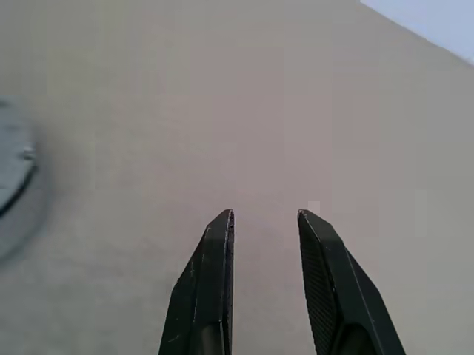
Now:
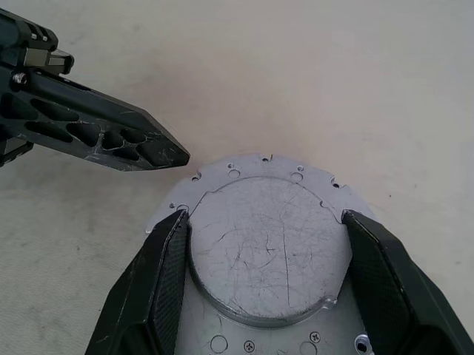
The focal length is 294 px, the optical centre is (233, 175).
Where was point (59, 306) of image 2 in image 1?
out of view
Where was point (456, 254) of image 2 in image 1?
[128, 150]
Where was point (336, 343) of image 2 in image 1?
out of view
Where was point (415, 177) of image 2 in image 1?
[118, 99]
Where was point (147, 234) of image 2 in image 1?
on the gripper
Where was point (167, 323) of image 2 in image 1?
on the gripper
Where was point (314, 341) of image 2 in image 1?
out of view
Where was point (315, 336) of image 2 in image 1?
out of view
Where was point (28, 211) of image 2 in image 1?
out of view
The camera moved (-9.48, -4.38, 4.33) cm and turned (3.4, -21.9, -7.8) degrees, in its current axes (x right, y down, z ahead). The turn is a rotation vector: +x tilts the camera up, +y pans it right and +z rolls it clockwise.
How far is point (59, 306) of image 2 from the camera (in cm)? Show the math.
In image 1: out of view, so can't triangulate
Depth: about 11.8 cm
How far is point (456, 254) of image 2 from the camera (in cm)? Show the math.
In image 1: (128, 150)
Lens distortion: small
Corrected for the turn = (128, 150) rotated by (-3.4, 21.9, 7.8) degrees = (247, 163)
Shift in x = 247 - 456 = -209 px
Pixels from centre = 247 - 233 = 14 px
Depth = (focal length * move right - pixels from centre * move ahead) / shift = (294 * (-9.48) - 14 * 4.33) / (-209) = (-2787.12 - 60.62) / (-209) = -2847.74 / (-209) = 13.6 cm
